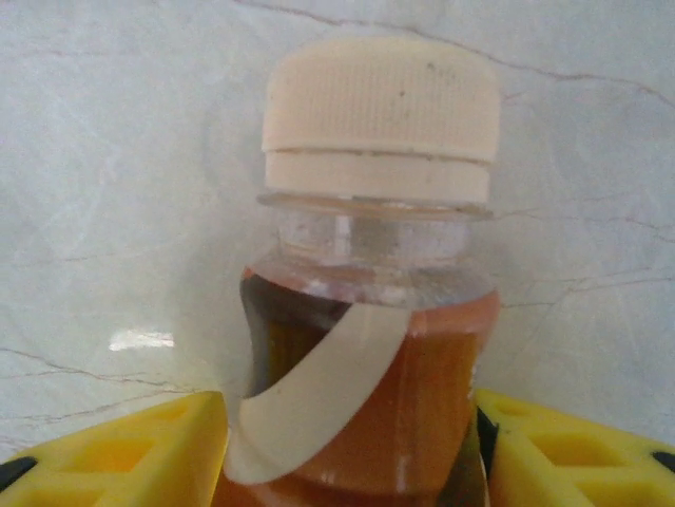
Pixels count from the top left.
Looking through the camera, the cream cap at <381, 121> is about 2.4in away.
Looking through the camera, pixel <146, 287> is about 3.3in away.
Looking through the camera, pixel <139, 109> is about 2.9in away.
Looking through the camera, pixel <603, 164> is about 2.9in away.
